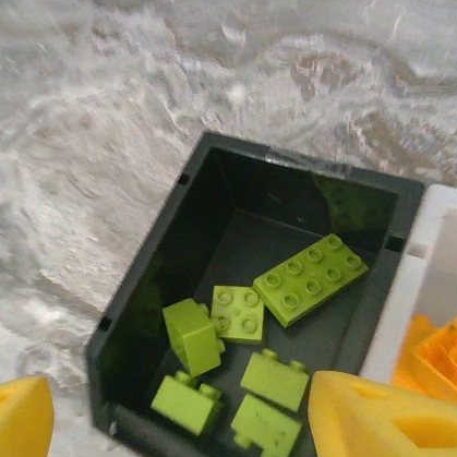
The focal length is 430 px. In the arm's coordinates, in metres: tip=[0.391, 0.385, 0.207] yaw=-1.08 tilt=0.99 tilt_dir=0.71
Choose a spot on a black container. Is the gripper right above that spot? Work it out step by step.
Black container: at (152, 288)
Going straight down, the gripper lands at: (272, 435)
Gap right in the image ≈ -0.053 m
Gap up in the image ≈ 0.075 m
Image right, in the arm's axes = (cos(yaw), sin(yaw)) = (cos(-1.08), sin(-1.08)) = (0.471, -0.882)
Image up, in the arm's axes = (-sin(yaw), cos(yaw)) = (0.882, 0.471)
Move = gap right * image right + gap up * image up = -0.053 * (0.471, -0.882) + 0.075 * (0.882, 0.471) = (0.041, 0.082) m
New position = tip + move = (0.391, 0.385) + (0.041, 0.082) = (0.432, 0.467) m
Length of the move = sqrt(0.041^2 + 0.082^2) = 0.092 m
Lined up (within 0.02 m)? 0.092 >= 0.02, so no
